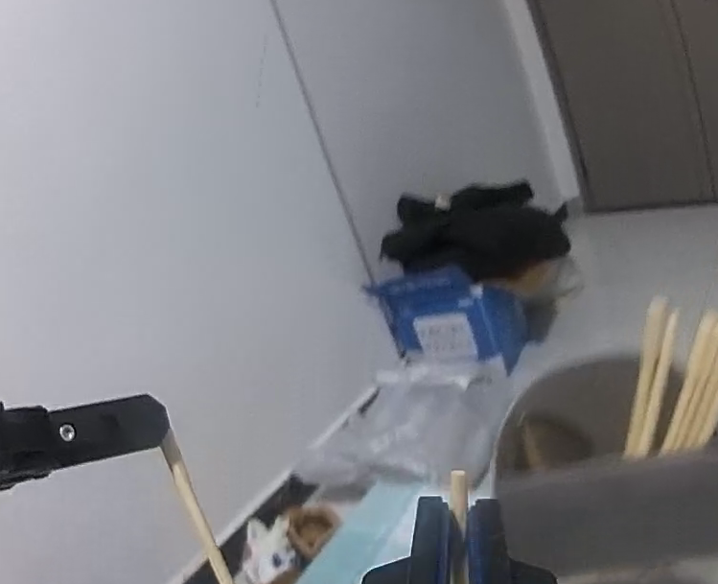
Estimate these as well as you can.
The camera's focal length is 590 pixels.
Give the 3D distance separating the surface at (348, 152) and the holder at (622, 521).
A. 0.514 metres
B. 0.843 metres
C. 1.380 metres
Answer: C.
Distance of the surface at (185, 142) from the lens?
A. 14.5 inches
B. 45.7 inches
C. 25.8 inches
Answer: B.
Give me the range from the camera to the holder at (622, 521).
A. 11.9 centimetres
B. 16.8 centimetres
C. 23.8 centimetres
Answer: C.
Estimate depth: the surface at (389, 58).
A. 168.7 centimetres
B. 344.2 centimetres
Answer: A.
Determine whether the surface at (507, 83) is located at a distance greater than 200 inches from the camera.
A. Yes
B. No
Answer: B.
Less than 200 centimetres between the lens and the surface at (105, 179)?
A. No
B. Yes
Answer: B.
